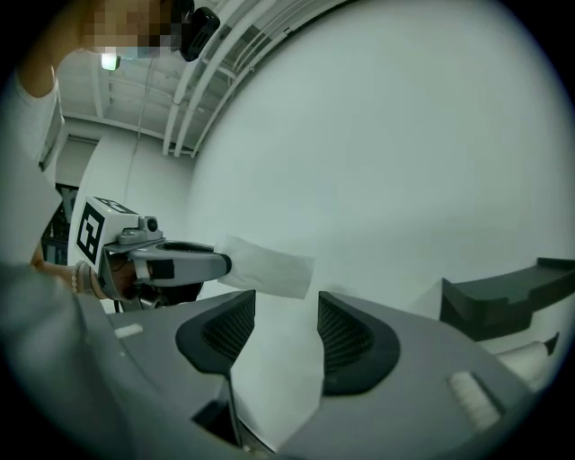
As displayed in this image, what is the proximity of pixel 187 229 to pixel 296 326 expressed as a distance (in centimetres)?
145.1

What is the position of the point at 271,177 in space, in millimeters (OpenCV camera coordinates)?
(-36, -117, 308)

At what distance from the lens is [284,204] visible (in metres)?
0.269

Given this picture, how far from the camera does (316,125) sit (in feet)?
0.758

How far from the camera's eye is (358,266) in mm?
162

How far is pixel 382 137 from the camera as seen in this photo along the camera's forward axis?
149 millimetres

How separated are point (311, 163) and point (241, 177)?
0.280m

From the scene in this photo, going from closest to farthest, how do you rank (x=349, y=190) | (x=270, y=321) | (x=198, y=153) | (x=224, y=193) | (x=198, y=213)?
(x=349, y=190)
(x=270, y=321)
(x=224, y=193)
(x=198, y=213)
(x=198, y=153)

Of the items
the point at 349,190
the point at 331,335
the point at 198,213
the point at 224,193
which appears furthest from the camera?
the point at 198,213

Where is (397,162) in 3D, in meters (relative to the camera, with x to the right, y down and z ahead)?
(0.143, -0.083, 0.136)

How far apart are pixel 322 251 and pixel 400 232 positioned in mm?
108

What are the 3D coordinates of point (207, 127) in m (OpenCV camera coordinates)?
(-0.839, -1.061, 1.130)

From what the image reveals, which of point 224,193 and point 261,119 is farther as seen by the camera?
point 224,193

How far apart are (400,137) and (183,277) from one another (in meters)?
0.300

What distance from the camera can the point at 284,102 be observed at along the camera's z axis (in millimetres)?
314

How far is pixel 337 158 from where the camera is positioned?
7.79 inches

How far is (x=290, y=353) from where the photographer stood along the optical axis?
0.698ft

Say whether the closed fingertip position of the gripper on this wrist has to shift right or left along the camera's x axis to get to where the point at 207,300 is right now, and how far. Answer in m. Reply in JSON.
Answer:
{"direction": "left", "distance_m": 0.039}

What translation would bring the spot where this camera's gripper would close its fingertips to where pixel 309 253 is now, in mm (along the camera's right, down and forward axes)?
(44, -9, 110)

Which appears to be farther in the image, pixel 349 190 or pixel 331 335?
pixel 349 190

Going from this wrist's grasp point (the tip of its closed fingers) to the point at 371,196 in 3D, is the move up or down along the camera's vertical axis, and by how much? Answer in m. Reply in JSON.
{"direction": "up", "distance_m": 0.093}

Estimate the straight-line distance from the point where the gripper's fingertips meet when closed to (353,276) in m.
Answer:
0.113

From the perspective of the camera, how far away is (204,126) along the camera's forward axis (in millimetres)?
1295

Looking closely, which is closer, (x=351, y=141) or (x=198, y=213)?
(x=351, y=141)

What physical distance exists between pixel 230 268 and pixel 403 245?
19.6cm

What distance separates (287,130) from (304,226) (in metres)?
0.243

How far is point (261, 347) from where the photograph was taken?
0.900 feet
